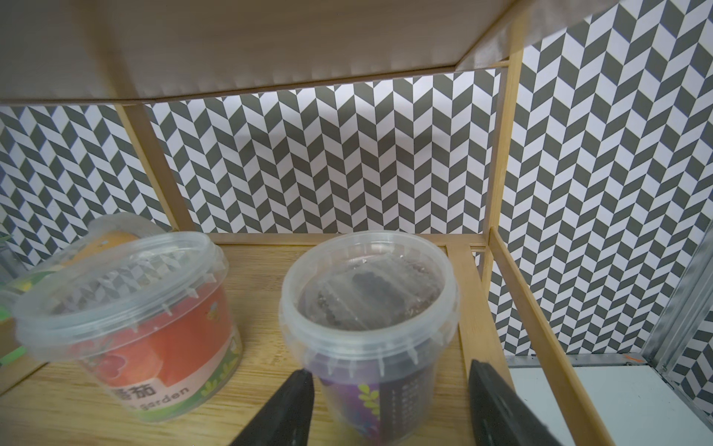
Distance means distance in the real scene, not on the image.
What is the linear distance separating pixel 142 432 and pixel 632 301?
2.190 feet

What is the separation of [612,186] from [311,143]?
0.43 meters

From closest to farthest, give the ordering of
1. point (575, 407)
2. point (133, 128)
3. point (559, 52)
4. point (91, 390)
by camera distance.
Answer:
point (575, 407)
point (91, 390)
point (133, 128)
point (559, 52)

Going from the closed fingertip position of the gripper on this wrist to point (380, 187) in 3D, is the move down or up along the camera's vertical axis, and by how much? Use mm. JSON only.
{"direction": "up", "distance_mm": 110}

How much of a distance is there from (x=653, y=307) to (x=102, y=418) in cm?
72.9

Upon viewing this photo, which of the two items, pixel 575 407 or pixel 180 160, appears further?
pixel 180 160

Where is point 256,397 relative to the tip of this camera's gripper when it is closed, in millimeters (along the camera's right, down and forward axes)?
(-62, 34, 40)

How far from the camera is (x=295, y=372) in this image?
0.279 feet

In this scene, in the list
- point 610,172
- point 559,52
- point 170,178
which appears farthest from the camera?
point 610,172

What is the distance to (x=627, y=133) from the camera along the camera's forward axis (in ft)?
1.07

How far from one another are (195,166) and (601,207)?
61.2 centimetres

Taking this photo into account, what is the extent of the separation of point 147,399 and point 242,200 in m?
0.33

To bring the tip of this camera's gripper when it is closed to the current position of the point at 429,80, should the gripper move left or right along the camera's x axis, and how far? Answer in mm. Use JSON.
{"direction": "right", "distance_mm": 75}

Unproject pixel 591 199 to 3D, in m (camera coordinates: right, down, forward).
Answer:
(0.325, -0.043, 0.365)

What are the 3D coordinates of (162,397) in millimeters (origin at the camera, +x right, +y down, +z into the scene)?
(-97, 73, 117)

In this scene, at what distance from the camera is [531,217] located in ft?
1.26

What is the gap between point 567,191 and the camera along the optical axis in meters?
0.36

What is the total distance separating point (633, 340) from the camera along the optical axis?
1.588 feet

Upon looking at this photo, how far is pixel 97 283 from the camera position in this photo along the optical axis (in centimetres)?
11.5

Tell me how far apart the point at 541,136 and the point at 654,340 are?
0.47 metres

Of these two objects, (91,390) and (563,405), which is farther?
(91,390)

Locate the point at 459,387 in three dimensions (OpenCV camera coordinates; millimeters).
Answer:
(47, 76, 131)

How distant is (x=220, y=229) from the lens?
42.8cm

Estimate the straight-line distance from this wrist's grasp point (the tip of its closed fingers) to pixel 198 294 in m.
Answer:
0.09

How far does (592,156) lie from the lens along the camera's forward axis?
1.116 ft

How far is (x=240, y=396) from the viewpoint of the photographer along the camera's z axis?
136 mm

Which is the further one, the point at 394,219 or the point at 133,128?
the point at 394,219
